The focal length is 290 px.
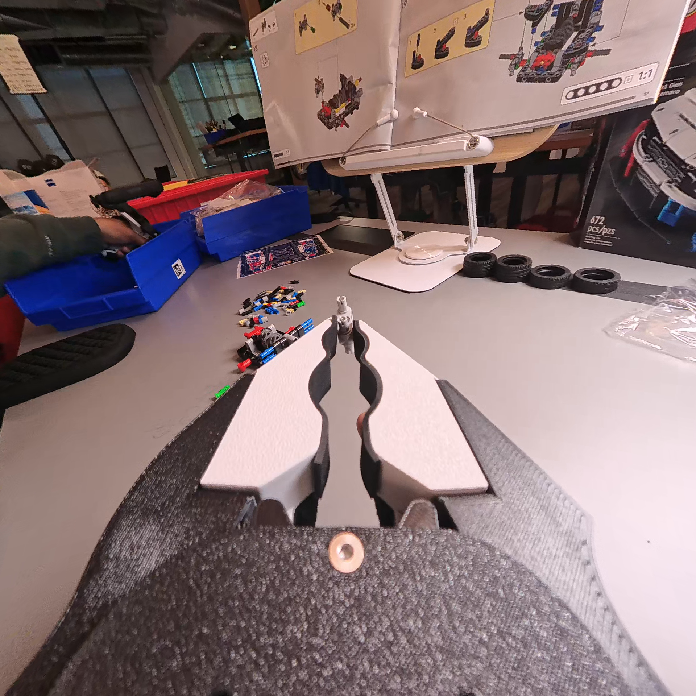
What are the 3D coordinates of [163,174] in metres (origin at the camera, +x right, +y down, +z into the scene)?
(-2.446, -2.307, 3.875)

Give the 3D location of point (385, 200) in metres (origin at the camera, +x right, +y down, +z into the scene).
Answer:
(0.063, -0.249, 0.493)

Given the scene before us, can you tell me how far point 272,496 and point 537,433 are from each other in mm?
214

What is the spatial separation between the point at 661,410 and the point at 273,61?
0.628m

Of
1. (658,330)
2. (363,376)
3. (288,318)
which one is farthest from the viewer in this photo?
(288,318)

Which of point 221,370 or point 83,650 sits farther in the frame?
point 221,370

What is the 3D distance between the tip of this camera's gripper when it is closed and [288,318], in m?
0.277

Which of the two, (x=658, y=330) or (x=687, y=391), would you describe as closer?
(x=687, y=391)

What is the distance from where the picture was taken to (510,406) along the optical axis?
0.232 metres

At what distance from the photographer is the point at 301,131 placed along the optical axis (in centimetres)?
45.6

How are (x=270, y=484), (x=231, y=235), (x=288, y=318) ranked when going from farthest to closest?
(x=231, y=235) > (x=288, y=318) > (x=270, y=484)

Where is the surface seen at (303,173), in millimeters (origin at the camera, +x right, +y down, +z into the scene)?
(-619, -2433, 4071)

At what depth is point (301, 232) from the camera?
78.5 cm

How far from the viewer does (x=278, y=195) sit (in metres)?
0.705

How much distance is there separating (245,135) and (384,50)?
326.0 centimetres

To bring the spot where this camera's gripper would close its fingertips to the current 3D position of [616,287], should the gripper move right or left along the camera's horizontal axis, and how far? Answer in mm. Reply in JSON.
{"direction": "right", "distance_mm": 301}

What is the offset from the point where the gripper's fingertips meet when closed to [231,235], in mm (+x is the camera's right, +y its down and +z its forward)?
(-270, -245, 523)

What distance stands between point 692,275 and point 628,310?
0.364ft

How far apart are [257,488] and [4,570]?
0.928 feet

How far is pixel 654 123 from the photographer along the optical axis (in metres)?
0.316

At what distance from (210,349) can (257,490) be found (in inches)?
14.27

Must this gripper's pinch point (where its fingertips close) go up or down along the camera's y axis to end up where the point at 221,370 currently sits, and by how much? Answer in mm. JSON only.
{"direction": "down", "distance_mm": 41}

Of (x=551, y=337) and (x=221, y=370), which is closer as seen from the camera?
(x=551, y=337)

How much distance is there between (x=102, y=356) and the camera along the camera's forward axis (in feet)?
1.277

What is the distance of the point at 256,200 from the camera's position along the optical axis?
743mm

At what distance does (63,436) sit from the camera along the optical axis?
300mm

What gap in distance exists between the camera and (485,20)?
11.50 inches
